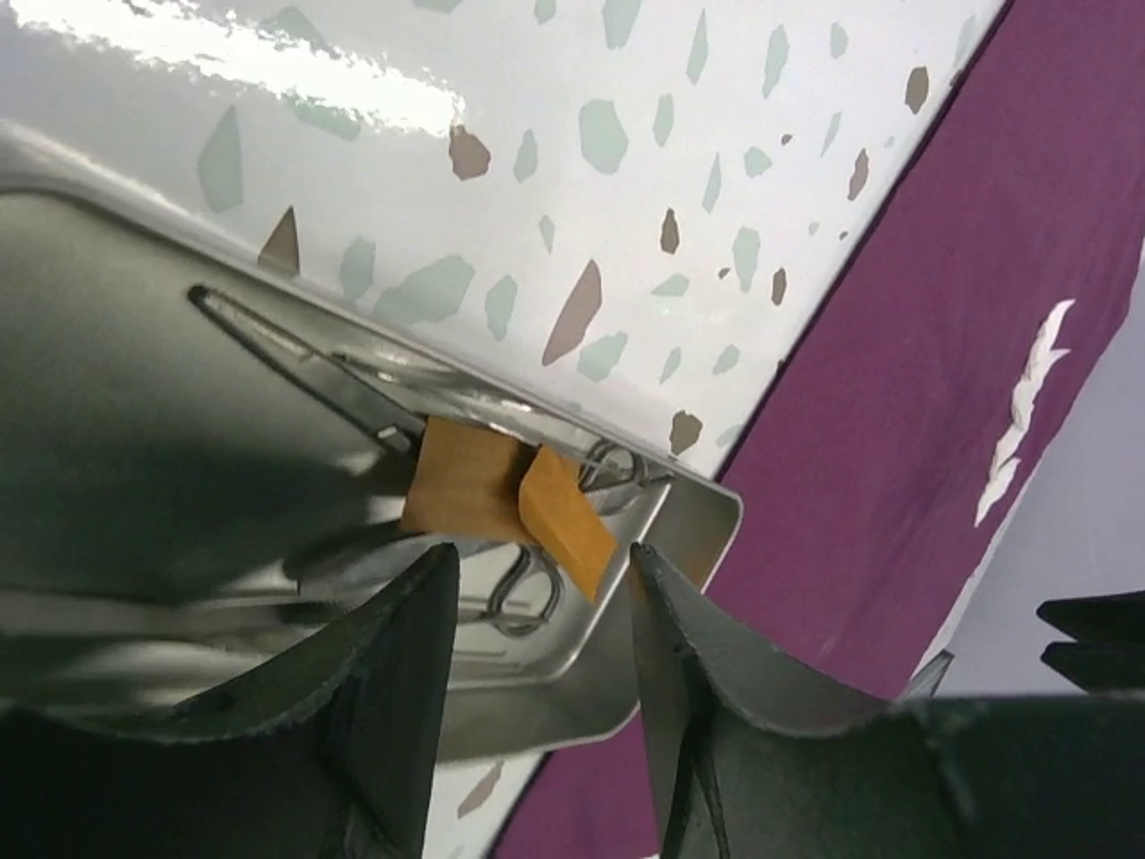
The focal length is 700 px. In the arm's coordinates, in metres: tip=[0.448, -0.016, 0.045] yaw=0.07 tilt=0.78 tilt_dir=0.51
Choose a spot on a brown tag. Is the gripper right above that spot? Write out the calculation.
Brown tag: pixel (559, 514)
Where the gripper would land: (477, 498)
Gap right in the image ≈ 0.022 m
Gap up in the image ≈ -0.014 m
Image right, in the arm's axes = (cos(yaw), sin(yaw)) = (cos(0.07), sin(0.07)) = (0.998, 0.070)
Image up, in the arm's axes = (-sin(yaw), cos(yaw)) = (-0.070, 0.998)
Move = gap right · image right + gap up · image up = 0.022 · (0.998, 0.070) + (-0.014) · (-0.070, 0.998) = (0.023, -0.012) m
Goal = tip + move = (0.448, -0.016) + (0.023, -0.012) = (0.471, -0.028) m
Distance to move = √(0.023² + (-0.012)²) = 0.026 m
Lined up (within 0.02 m)? 0.026 ≥ 0.02, so no
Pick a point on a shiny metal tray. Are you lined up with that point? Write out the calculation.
Shiny metal tray: pixel (169, 469)
Where the gripper would land: (477, 498)
Gap right in the image ≈ -0.057 m
Gap up in the image ≈ 0.030 m
Image right, in the arm's axes = (cos(yaw), sin(yaw)) = (cos(0.07), sin(0.07)) = (0.998, 0.070)
Image up, in the arm's axes = (-sin(yaw), cos(yaw)) = (-0.070, 0.998)
Move = gap right · image right + gap up · image up = -0.057 · (0.998, 0.070) + 0.030 · (-0.070, 0.998) = (-0.059, 0.026) m
Goal = tip + move = (0.448, -0.016) + (-0.059, 0.026) = (0.389, 0.010) m
Distance to move = √((-0.059)² + 0.026²) = 0.064 m
Lined up (within 0.02 m)? 0.064 ≥ 0.02, so no
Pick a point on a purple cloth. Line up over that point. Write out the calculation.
Purple cloth: pixel (1015, 215)
Where the gripper would land: (477, 498)
Gap right in the image ≈ 0.346 m
Gap up in the image ≈ 0.014 m
Image right, in the arm's axes = (cos(yaw), sin(yaw)) = (cos(0.07), sin(0.07)) = (0.998, 0.070)
Image up, in the arm's axes = (-sin(yaw), cos(yaw)) = (-0.070, 0.998)
Move = gap right · image right + gap up · image up = 0.346 · (0.998, 0.070) + 0.014 · (-0.070, 0.998) = (0.344, 0.038) m
Goal = tip + move = (0.448, -0.016) + (0.344, 0.038) = (0.792, 0.022) m
Distance to move = √(0.344² + 0.038²) = 0.346 m
Already lined up (within 0.02 m)? 0.346 ≥ 0.02, so no
